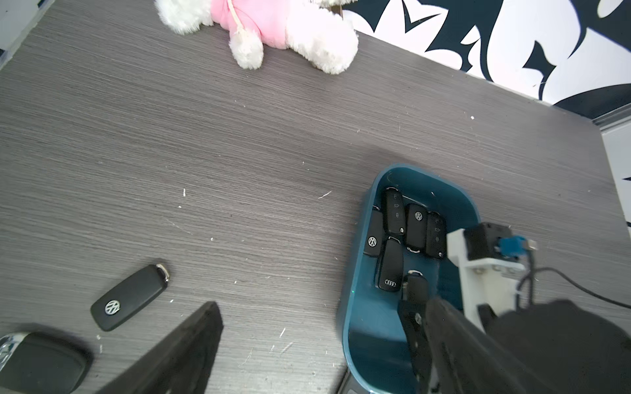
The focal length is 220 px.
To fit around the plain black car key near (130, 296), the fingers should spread 3.4 cm.
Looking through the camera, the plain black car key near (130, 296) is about 23.1 cm away.
